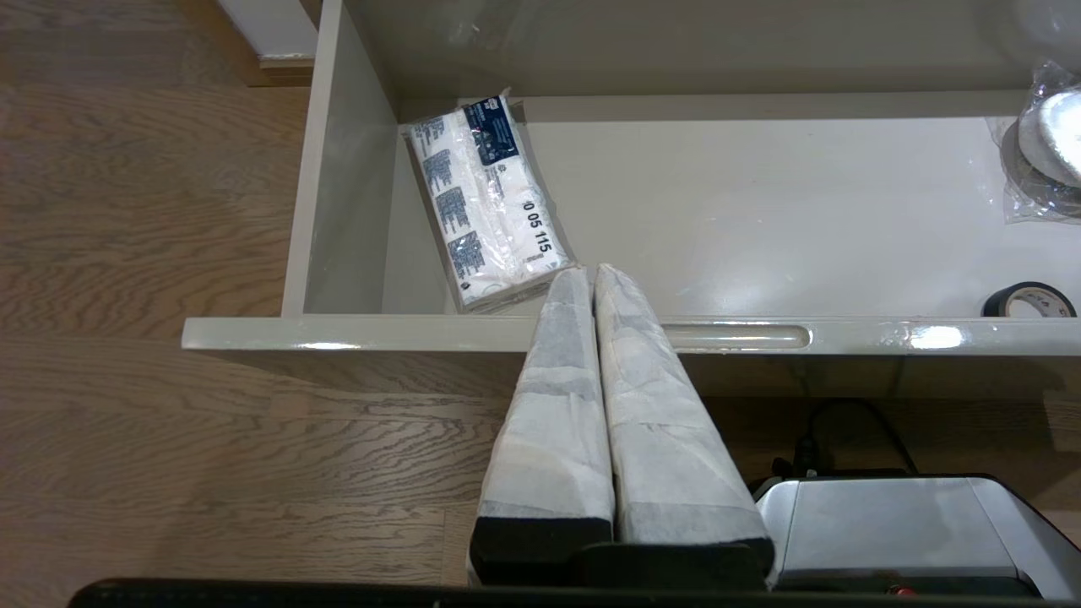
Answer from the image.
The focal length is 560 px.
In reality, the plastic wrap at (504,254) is 10.2 cm wide.
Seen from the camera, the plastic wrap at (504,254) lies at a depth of 48.7 cm.
